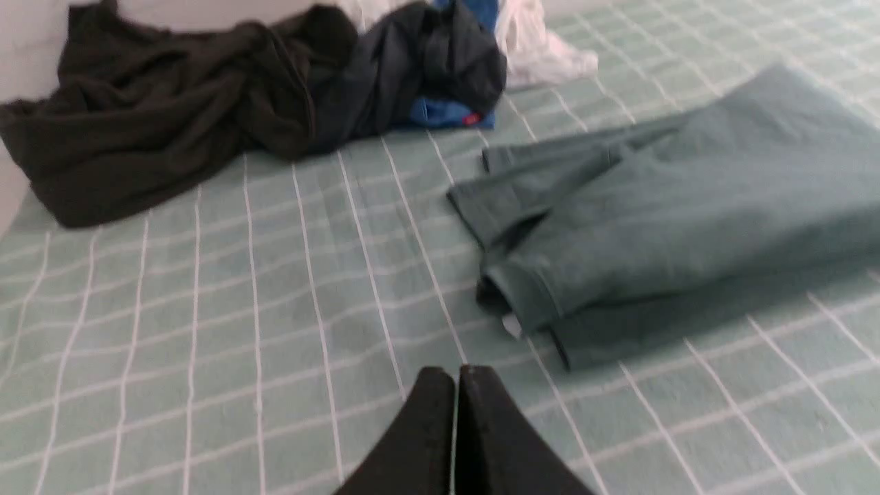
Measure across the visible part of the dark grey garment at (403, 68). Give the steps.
Real size ≈ 19.4 cm
Edge pixels: (309, 90), (497, 47)
Size in pixels = sqrt((497 - 309)^2 + (90 - 47)^2) = 193 px
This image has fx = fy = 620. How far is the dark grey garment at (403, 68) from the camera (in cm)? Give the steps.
Distance from the camera = focal length * real size / size in pixels = 620 * 19.4 / 193 = 62.3 cm
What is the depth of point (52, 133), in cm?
55.7
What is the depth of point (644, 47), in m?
0.69
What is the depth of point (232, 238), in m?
0.55
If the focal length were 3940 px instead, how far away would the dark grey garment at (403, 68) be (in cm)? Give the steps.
Distance from the camera = focal length * real size / size in pixels = 3940 * 19.4 / 193 = 396.0 cm
